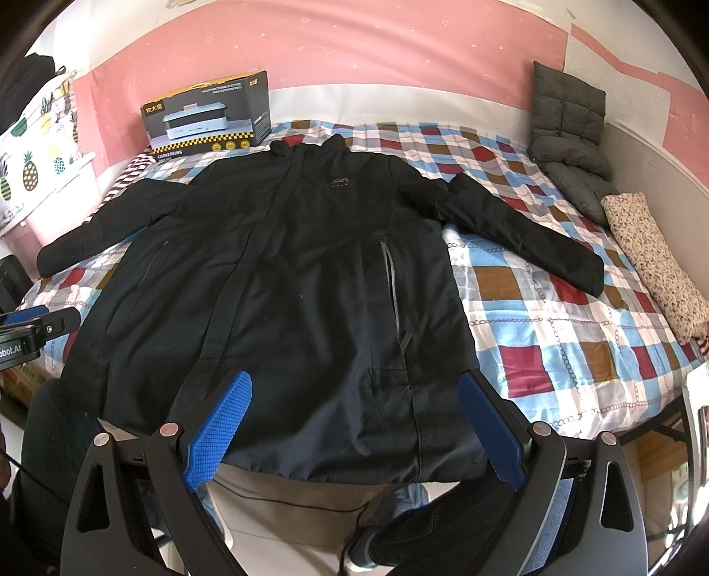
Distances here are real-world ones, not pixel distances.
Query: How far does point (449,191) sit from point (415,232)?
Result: 132 mm
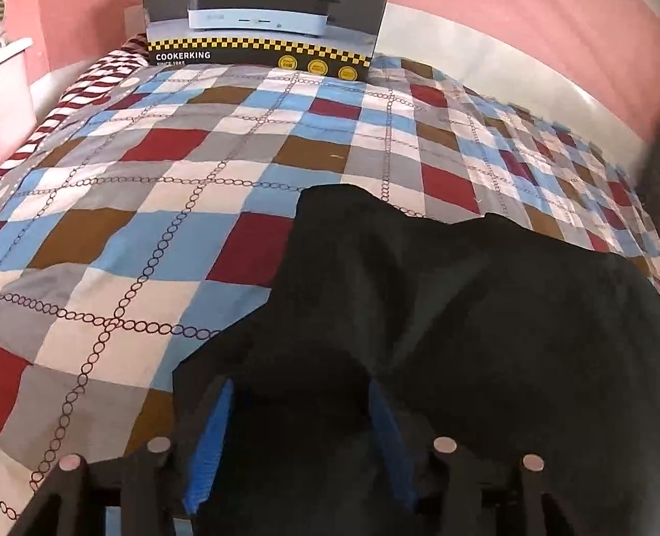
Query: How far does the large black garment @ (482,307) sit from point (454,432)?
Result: 63 mm
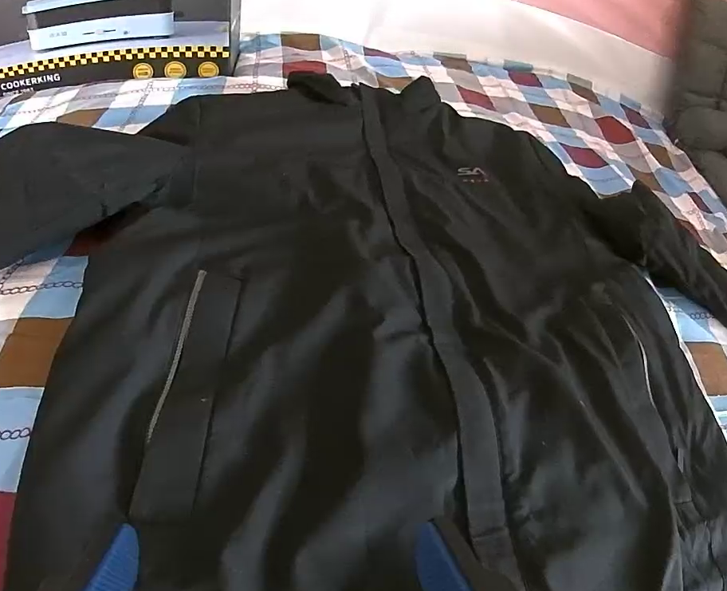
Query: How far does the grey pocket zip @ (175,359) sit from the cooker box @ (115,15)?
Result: 644 mm
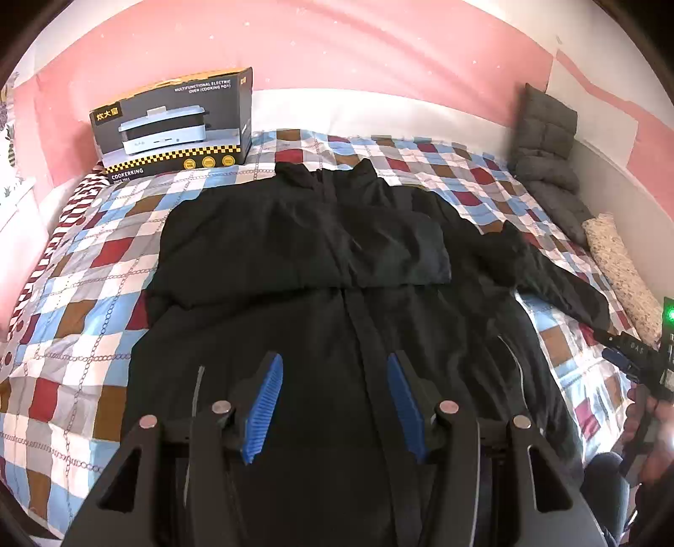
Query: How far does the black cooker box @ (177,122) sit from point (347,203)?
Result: 460 mm
